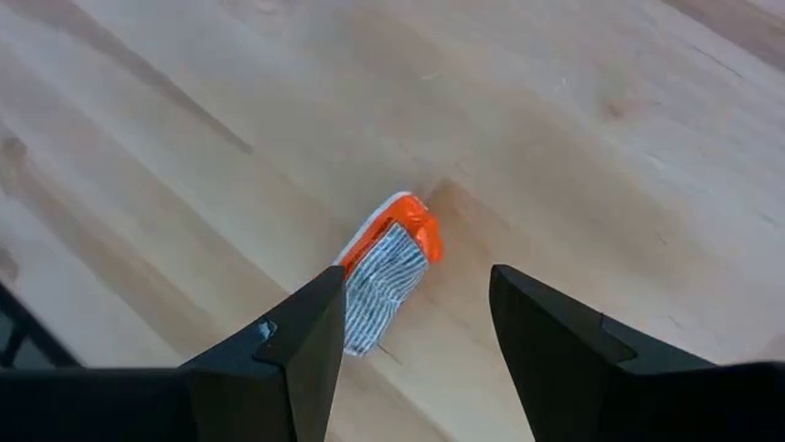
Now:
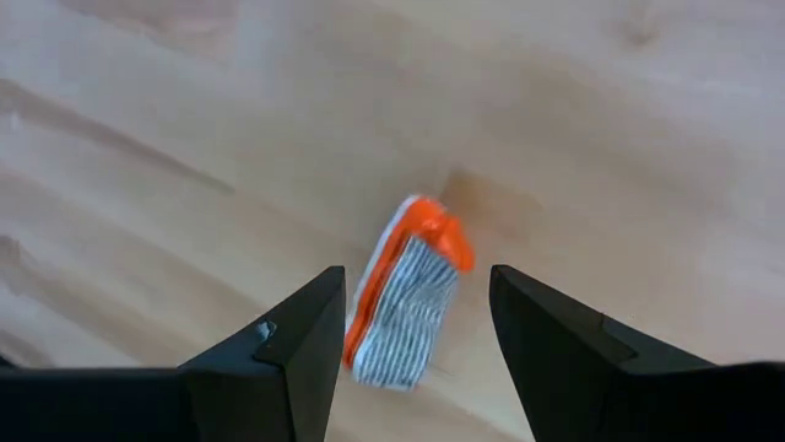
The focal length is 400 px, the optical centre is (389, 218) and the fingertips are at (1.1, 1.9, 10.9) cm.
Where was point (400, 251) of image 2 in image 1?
[383, 232]
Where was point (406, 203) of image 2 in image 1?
[396, 195]
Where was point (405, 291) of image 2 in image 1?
[378, 268]
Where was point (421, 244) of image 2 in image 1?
[402, 230]
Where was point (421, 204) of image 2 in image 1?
[408, 199]
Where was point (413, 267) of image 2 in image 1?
[391, 248]
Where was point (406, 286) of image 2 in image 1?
[380, 264]
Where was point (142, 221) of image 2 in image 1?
[156, 156]
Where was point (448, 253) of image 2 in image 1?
[423, 243]
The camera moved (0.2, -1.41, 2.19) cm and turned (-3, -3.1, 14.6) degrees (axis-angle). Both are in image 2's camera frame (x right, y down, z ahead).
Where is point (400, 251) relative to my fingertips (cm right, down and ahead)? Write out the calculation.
In image 1: (383, 232)
Lens distortion: small
Corrected for the turn = (383, 232) rotated by (3, 3.1, -14.6) degrees = (405, 210)
Parallax in y = 210 - 251 = -41 px
Pixels from centre = 210 - 218 = -8 px
Depth = (focal length · move down - pixels from centre · move ahead) / parallax = (400 · (-1.41) - (-8) · 2.19) / (-41) = (-564 - (-17.52)) / (-41) = -546.48 / (-41) = 13.3 cm
Right of the camera = (x - centre x) · depth / focal length = (400 - 389) · 13.3 / 400 = 0.4 cm
Down from the camera = (y - centre y) · depth / focal length = (251 - 218) · 13.3 / 400 = 1.1 cm
Offset = (right, down, depth) - fingertips = (0.4, 1.1, 13.3) - (1.1, 1.9, 10.9) = (-0.7, -0.8, 2.4) cm
If I closed now, would that point be between the fingertips? no
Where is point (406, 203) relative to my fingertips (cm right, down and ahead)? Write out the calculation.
In image 1: (396, 195)
Lens distortion: small
Corrected for the turn = (396, 195) rotated by (3, 3.1, -14.6) degrees = (409, 170)
Parallax in y = 170 - 203 = -33 px
Pixels from centre = 170 - 218 = -48 px
Depth = (focal length · move down - pixels from centre · move ahead) / parallax = (400 · (-1.41) - (-48) · 2.19) / (-33) = (-564 - (-105.12)) / (-33) = -458.88 / (-33) = 13.9 cm
Right of the camera = (x - centre x) · depth / focal length = (406 - 389) · 13.9 / 400 = 0.6 cm
Down from the camera = (y - centre y) · depth / focal length = (203 - 218) · 13.9 / 400 = -0.5 cm
Offset = (right, down, depth) - fingertips = (0.6, -0.5, 13.9) - (1.1, 1.9, 10.9) = (-0.5, -2.4, 3.0) cm
If I closed now, would that point be between the fingertips? no
